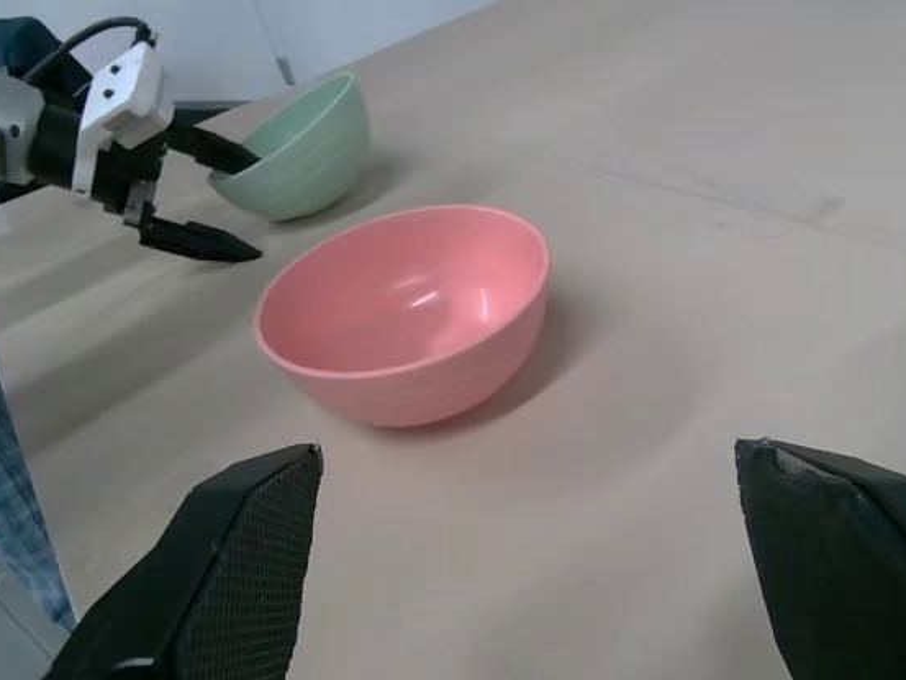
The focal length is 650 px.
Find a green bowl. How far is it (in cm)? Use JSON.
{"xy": [312, 148], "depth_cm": 42.8}
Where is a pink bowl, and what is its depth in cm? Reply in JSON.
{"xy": [400, 323], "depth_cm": 32.0}
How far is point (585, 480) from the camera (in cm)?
24.1
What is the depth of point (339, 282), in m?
0.308
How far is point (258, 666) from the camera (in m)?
0.074
